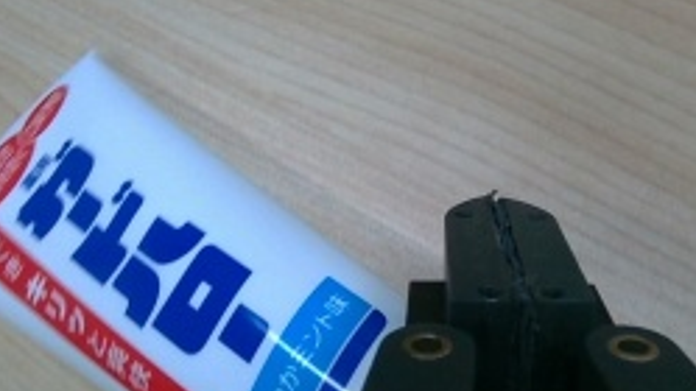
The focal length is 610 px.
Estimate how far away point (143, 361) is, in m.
0.123
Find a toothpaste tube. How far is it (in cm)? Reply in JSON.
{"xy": [102, 230], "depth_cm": 12.8}
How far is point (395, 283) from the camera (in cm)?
13.5
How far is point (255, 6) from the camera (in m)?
0.162
